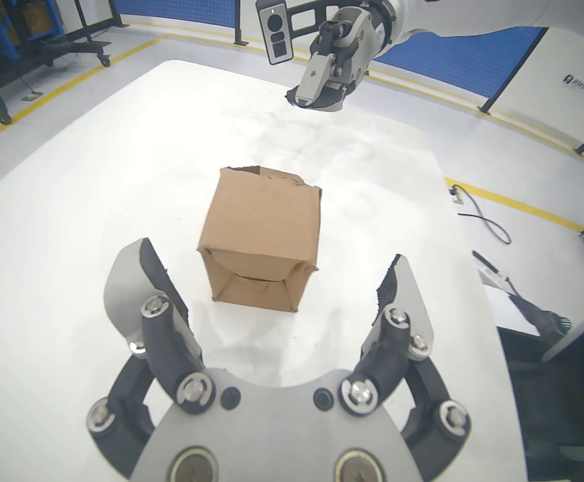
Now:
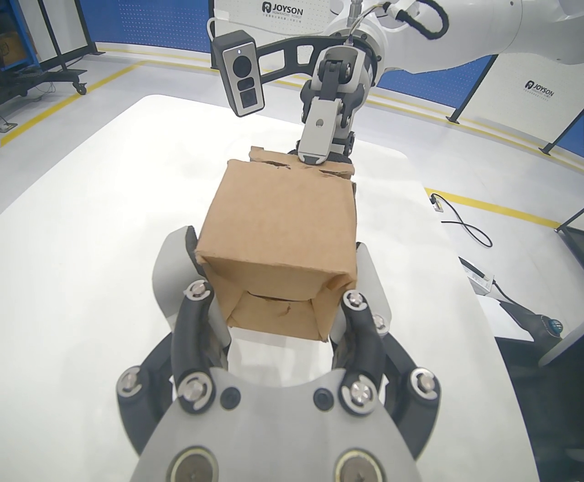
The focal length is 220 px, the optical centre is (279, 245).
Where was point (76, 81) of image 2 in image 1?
[101, 53]
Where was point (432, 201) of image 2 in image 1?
[452, 193]
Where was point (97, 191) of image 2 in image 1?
[115, 143]
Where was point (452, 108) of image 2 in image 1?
[485, 98]
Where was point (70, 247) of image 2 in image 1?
[88, 189]
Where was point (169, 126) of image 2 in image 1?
[186, 89]
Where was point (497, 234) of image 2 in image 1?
[518, 232]
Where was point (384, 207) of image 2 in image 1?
[393, 179]
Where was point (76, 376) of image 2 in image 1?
[85, 294]
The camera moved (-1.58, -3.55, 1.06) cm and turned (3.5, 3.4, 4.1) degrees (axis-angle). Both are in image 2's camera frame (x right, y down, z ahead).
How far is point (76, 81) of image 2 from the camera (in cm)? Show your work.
Same point in image 1: (101, 53)
Lens distortion: too large to triangulate
Depth: about 163.4 cm
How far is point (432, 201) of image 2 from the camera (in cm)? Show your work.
Same point in image 1: (452, 193)
Lens distortion: too large to triangulate
Depth: about 146.9 cm
